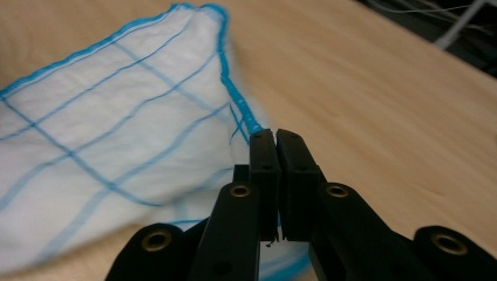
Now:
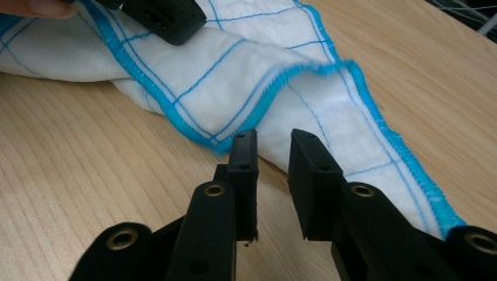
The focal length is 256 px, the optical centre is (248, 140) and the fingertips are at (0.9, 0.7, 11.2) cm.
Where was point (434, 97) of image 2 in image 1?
[384, 102]
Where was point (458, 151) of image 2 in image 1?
[406, 150]
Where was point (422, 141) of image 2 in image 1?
[372, 143]
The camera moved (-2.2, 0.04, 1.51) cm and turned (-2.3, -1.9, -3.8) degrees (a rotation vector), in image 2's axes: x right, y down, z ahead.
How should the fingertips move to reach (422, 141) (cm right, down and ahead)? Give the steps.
Match in image 1: (372, 143)
Lens distortion: small
With the camera's turn undone = (372, 143) rotated by (2.3, 1.9, 3.8) degrees = (382, 141)
Parallax in x = 382 − 422 = -40 px
Pixels from centre = 382 − 248 = 134 px
Depth = (focal length × move right − pixels from centre × move ahead) ÷ parallax = (256 × (-2.2) − 134 × 1.51) ÷ (-40) = (-563.2 − 202.34) ÷ (-40) = -765.54 ÷ (-40) = 19.1 cm
Right of the camera ≈ 13.2 cm
Down from the camera ≈ 0.1 cm
Offset = (right, down, depth) − fingertips = (13.2, 0.1, 19.1) − (0.9, 0.7, 11.2) = (12.3, -0.6, 7.9) cm
If I closed now, would that point be between the fingertips? no
